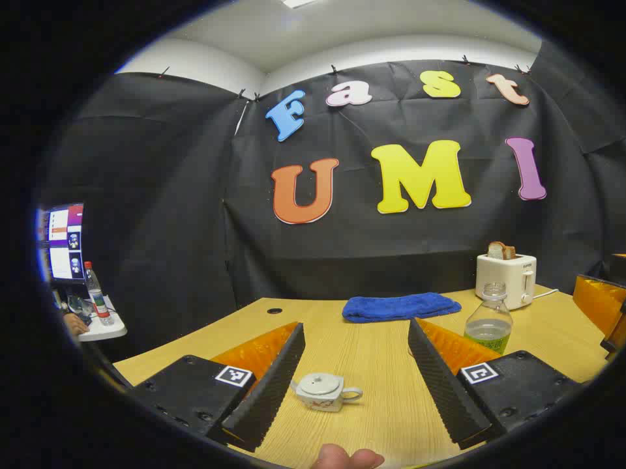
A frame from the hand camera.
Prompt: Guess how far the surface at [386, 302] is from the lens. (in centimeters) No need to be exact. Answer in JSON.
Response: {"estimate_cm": 59}

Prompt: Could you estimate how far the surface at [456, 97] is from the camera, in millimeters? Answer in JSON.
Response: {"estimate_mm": 562}

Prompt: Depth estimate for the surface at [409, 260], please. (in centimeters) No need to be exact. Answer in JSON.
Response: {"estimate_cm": 66}

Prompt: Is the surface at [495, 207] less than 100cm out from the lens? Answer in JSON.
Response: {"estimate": true}

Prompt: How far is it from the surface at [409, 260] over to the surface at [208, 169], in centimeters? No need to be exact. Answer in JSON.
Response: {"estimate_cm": 106}

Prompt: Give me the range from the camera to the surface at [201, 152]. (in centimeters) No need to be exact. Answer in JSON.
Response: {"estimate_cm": 91}

